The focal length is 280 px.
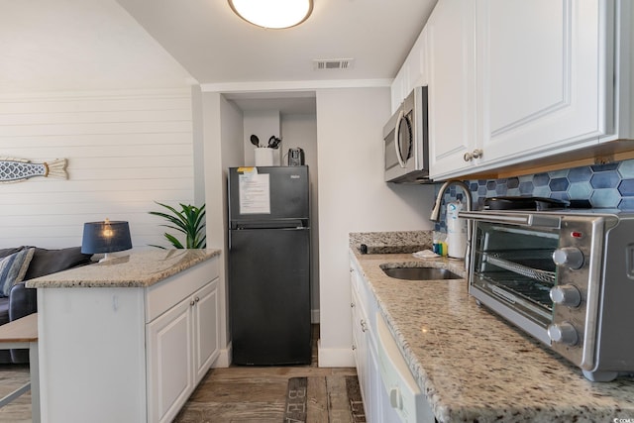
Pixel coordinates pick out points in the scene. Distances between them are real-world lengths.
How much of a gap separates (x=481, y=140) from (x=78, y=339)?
2.02 metres

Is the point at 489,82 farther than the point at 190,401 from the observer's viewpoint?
No

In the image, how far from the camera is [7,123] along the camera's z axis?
302 centimetres

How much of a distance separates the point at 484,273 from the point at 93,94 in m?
3.83

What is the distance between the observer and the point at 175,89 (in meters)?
2.95

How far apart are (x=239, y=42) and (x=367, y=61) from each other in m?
0.86

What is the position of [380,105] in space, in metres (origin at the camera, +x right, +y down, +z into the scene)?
(0.52, -0.86, 2.28)

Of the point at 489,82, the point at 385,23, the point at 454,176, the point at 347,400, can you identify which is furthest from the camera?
the point at 347,400

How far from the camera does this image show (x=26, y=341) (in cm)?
138

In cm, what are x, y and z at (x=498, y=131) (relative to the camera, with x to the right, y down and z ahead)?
(58, -26, 90)

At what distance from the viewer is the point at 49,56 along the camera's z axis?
2.37 meters

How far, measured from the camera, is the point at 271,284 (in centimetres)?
228

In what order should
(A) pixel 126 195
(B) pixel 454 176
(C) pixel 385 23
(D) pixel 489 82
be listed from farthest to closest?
(A) pixel 126 195, (C) pixel 385 23, (B) pixel 454 176, (D) pixel 489 82

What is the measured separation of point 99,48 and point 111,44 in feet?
0.47

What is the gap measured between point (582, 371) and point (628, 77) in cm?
58

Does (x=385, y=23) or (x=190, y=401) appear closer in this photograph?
(x=385, y=23)

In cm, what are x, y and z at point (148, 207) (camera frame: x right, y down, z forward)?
(-179, -4, 298)

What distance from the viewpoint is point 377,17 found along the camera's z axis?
147cm

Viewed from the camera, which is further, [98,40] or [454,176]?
[98,40]

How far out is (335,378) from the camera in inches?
84.2

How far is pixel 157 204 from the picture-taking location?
2.96m

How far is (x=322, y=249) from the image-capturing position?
231 cm

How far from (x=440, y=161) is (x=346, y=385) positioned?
1.72 m
